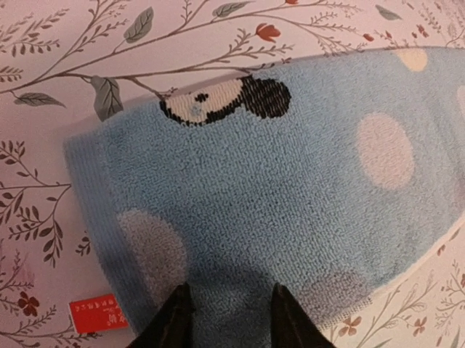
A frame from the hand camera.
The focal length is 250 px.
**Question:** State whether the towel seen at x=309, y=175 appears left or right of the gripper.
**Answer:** Right

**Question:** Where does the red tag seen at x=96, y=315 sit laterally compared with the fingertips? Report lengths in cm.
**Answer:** 6.1 centimetres to the left

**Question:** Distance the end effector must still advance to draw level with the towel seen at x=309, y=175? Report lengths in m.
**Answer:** 0.034 metres

